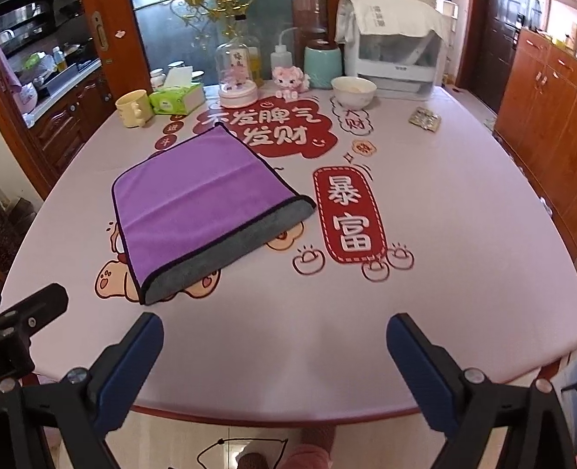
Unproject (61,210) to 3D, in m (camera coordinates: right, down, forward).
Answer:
(-0.499, -0.053, 0.483)

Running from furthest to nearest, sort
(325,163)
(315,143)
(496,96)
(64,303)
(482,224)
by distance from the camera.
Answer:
(496,96)
(315,143)
(325,163)
(482,224)
(64,303)

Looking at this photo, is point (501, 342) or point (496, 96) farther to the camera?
point (496, 96)

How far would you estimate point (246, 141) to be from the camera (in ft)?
1.92

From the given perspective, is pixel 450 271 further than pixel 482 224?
No

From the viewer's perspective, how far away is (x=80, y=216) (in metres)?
0.47

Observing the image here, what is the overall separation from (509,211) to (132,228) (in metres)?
0.70

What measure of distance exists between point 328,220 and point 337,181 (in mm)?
94

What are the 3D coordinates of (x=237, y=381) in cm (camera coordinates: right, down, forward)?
(-5.7, 16.9, 29.2)

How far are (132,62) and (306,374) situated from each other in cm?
101.4

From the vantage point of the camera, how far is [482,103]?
2.43 m

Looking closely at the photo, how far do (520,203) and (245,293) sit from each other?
0.57 m

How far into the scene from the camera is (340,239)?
414mm

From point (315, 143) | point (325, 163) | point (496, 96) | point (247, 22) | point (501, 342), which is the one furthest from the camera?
point (496, 96)

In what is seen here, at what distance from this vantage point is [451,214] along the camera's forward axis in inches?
17.24

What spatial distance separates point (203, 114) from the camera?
0.69m

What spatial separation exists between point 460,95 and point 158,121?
3213 millimetres

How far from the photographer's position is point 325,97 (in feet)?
2.34

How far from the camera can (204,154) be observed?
552 millimetres

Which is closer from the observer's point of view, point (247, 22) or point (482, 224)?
point (482, 224)

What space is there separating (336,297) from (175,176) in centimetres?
37.2

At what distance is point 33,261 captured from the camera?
39.8 centimetres

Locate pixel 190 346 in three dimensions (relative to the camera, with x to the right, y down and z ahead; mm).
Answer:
(-120, 139, 317)
